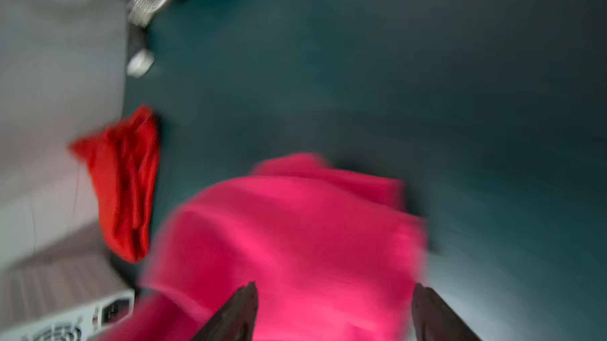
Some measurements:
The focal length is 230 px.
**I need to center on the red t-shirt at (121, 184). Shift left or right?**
Looks like left.

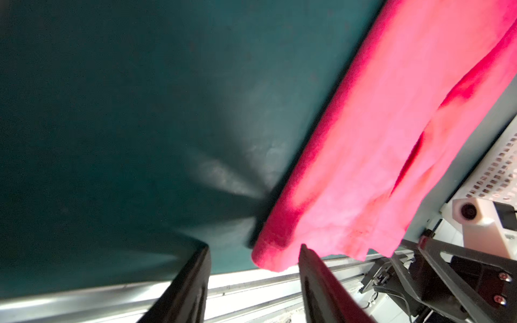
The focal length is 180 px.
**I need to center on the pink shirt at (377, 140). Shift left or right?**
Looks like right.

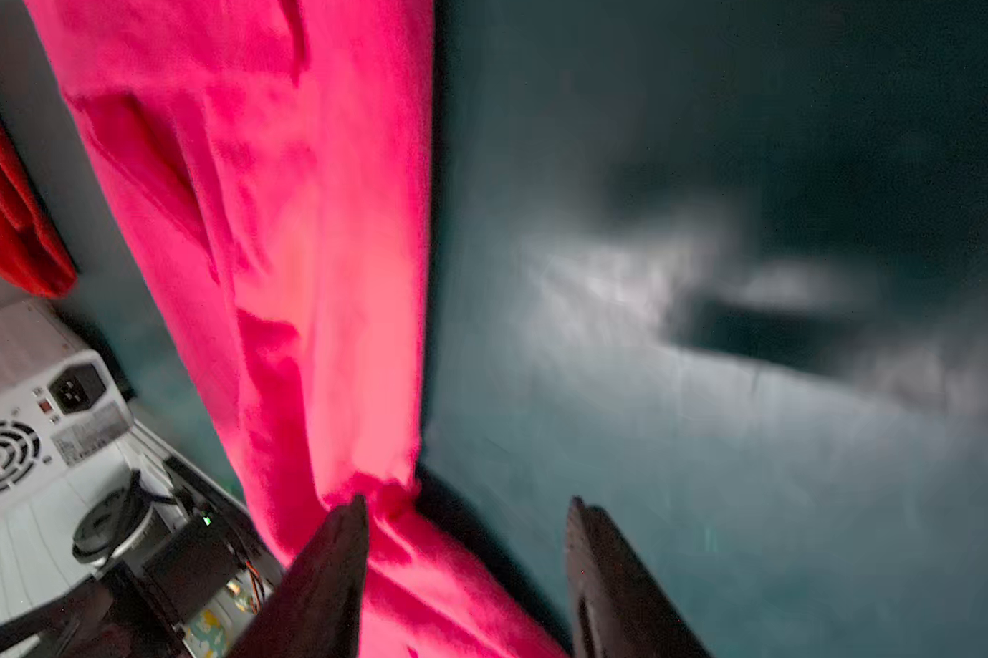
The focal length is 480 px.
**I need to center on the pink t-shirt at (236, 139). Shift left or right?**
Looks like left.

